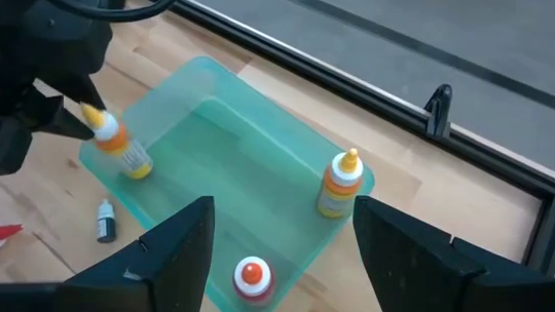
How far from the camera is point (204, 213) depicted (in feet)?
0.296

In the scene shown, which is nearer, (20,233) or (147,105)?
(20,233)

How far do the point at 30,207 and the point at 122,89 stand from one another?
19.2 cm

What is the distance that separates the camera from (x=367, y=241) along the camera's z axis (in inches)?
4.04

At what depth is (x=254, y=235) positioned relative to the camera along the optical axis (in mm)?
364

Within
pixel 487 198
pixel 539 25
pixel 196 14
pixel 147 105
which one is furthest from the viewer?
pixel 539 25

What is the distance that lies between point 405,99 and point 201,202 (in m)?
1.637

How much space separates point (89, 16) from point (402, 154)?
0.355m

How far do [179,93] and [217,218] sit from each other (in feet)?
0.625

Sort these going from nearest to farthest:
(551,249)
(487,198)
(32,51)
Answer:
(32,51), (551,249), (487,198)

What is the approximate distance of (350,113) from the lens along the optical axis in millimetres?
445

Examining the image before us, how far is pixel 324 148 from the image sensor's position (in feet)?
1.370

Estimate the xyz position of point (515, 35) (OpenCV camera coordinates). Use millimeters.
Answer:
(1245, -633, 1804)

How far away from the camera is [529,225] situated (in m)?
0.372

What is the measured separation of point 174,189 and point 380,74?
1489mm

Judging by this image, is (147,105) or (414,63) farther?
(414,63)

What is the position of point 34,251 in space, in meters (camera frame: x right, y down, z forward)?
(-0.268, 0.106, 0.351)

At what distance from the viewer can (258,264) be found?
0.830 ft

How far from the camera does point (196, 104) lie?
0.449m

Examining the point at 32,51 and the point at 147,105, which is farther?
the point at 147,105

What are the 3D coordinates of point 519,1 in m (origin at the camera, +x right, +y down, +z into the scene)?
(1.352, -0.865, 1.928)

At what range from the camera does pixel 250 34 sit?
19.48 inches

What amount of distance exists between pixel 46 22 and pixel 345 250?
0.326 meters
